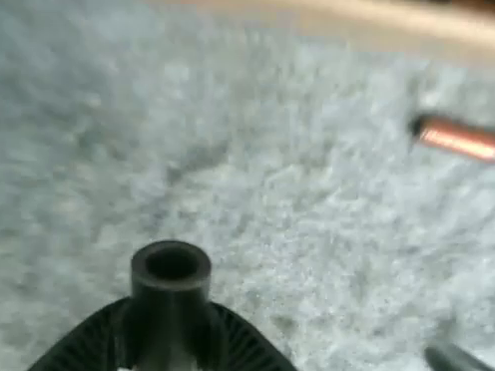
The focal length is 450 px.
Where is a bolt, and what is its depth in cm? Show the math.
Pixel: (459, 140)
Opposite edges: (452, 151), (459, 122)
Apparent size = sqrt((459 - 452)^2 + (151 - 122)^2) = 30 px
Real size ≈ 1.1 cm
Distance = focal length * real size / apparent size = 450 * 1.1 / 30 = 16.5 cm
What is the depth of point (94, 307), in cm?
19.9
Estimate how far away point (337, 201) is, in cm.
17.8
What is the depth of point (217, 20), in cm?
15.8
